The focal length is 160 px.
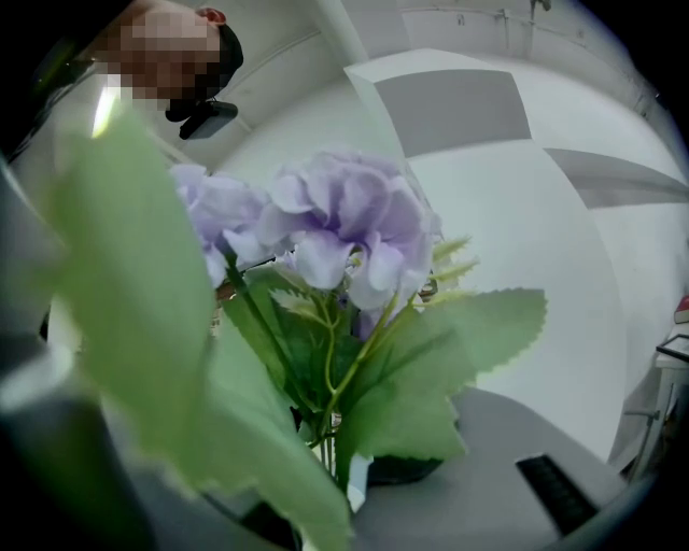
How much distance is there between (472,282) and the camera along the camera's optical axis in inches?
9.17

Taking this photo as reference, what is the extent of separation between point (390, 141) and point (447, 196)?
0.868ft

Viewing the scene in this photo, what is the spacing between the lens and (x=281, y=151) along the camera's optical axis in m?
0.734

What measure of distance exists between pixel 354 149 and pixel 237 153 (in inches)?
54.01

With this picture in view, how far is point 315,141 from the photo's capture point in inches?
24.72

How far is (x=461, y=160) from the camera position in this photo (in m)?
0.280

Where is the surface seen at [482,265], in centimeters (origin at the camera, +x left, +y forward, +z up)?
(-24.0, 22.9, 3.0)

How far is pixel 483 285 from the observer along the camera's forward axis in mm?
222

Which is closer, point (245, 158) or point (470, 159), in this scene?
point (470, 159)

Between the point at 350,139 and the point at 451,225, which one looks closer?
the point at 451,225

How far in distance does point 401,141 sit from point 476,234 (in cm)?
29.4

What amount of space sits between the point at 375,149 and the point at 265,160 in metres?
0.700

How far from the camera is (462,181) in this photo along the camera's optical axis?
0.272m

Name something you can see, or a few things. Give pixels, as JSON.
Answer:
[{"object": "blooms", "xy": [345, 227]}, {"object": "stems", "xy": [322, 447]}]

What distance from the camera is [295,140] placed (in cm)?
71.2

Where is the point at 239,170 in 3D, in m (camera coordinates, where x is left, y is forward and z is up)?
(0.745, 0.922, 0.808)

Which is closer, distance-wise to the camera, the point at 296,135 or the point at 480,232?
the point at 480,232

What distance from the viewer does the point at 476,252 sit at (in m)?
0.238
